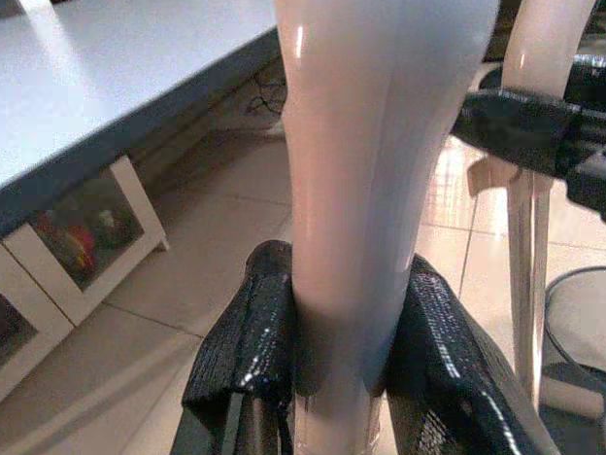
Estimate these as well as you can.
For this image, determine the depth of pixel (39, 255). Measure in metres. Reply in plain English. Relative to the camera, pixel (39, 255) sits at a depth of 0.813 m.
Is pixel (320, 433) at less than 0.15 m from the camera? yes
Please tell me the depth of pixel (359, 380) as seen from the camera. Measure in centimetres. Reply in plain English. The range from the camera to pixel (359, 380) is 7.5 cm.
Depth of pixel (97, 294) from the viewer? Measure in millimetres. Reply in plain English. The distance between the lens and pixel (97, 294) is 940 mm.
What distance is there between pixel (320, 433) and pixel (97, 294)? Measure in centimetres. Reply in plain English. In the real scene, pixel (320, 433) and pixel (97, 294) are separated by 99.4 cm, point to point.
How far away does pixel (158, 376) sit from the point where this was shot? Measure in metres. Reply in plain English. The camera is separated from pixel (158, 376) by 0.804 m.
